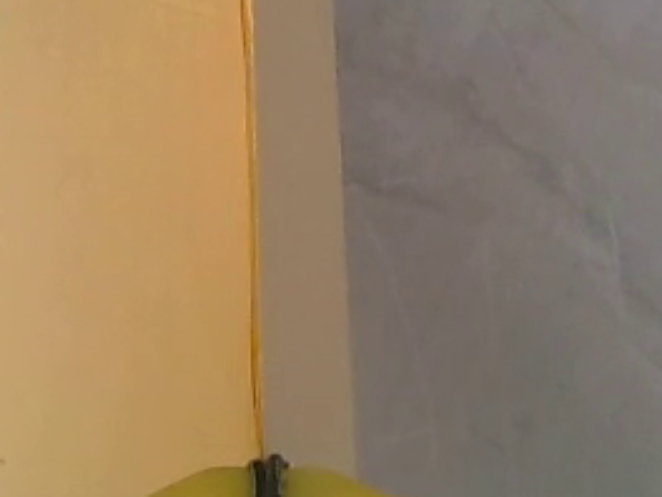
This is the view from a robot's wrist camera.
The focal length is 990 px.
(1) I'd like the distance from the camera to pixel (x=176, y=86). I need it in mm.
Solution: 122 millimeters
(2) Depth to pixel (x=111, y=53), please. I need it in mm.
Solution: 122 millimeters
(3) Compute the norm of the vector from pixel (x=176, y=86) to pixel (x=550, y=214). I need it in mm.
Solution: 154 millimeters
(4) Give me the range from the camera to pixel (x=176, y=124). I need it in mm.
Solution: 121 millimeters
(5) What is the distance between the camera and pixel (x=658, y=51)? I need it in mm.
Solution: 275 millimeters
